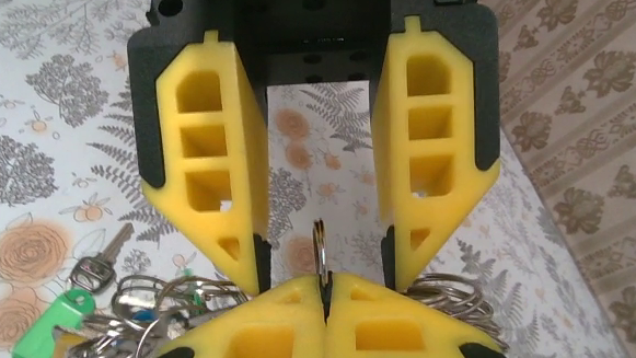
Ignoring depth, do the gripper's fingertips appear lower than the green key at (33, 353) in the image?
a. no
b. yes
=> a.
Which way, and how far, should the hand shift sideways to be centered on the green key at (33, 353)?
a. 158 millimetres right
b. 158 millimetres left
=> b.
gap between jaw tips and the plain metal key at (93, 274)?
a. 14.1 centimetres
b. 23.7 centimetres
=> b.
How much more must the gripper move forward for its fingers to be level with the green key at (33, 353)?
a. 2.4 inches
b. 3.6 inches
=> b.
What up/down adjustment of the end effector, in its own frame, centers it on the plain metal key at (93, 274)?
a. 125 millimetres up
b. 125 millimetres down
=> b.
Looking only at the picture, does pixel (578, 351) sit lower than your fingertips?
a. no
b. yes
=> b.
